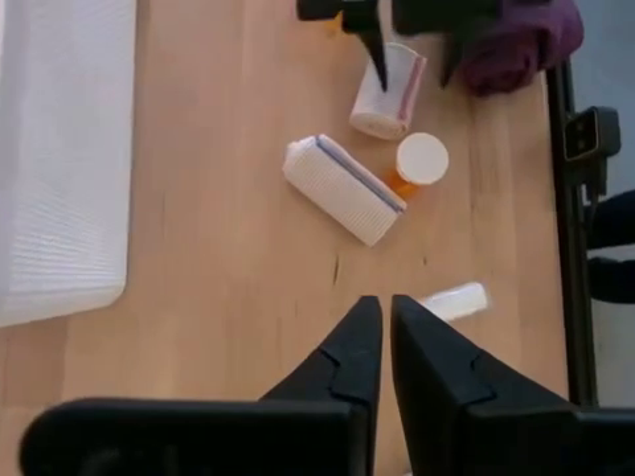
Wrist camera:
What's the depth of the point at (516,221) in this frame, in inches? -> 18 in from the camera.
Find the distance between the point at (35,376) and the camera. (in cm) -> That's 38 cm.
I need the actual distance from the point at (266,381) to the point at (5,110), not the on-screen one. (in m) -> ~0.29 m
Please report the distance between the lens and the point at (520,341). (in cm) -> It's about 43 cm away.
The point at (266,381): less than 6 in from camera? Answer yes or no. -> no
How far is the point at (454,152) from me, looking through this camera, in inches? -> Approximately 18 in.
